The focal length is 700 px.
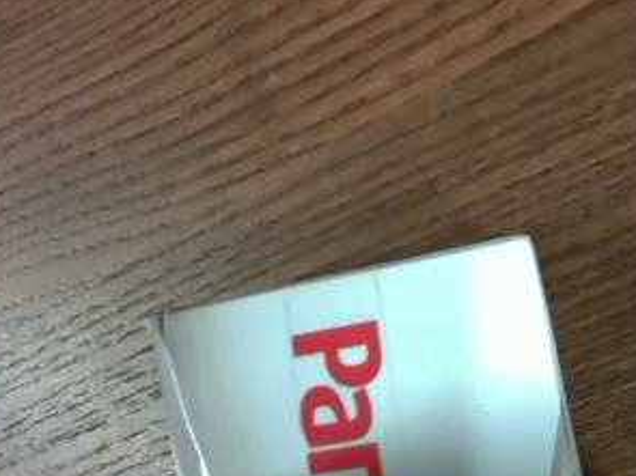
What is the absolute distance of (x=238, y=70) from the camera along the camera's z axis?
4.75 inches

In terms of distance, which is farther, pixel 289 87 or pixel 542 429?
pixel 289 87

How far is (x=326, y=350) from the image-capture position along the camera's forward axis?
2.98 inches

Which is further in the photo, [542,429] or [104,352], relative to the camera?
[104,352]

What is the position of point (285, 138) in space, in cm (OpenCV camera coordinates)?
(-0.5, -1.6, 11.7)

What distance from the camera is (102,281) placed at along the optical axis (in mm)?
127

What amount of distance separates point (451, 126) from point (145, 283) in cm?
5.8

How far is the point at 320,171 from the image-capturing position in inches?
4.49

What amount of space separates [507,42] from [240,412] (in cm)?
6.7

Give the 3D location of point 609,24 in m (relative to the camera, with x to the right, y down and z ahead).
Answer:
(0.043, -0.031, 0.099)

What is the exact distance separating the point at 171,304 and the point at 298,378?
51 millimetres

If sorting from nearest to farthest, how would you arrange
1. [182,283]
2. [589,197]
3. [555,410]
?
[555,410], [589,197], [182,283]

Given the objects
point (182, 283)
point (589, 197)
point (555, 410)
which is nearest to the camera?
point (555, 410)

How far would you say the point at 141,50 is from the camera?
12.8 centimetres

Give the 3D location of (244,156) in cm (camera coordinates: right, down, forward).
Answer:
(-1.2, -1.3, 12.0)

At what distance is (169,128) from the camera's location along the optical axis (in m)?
0.125

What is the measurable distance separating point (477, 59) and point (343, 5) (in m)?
0.024

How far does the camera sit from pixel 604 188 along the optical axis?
9.7cm

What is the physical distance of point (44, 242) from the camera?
0.133m

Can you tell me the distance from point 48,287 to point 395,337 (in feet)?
0.263

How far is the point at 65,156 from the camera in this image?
0.434 feet

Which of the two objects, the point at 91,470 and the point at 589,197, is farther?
the point at 91,470

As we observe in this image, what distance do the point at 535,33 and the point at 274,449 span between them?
2.77 inches
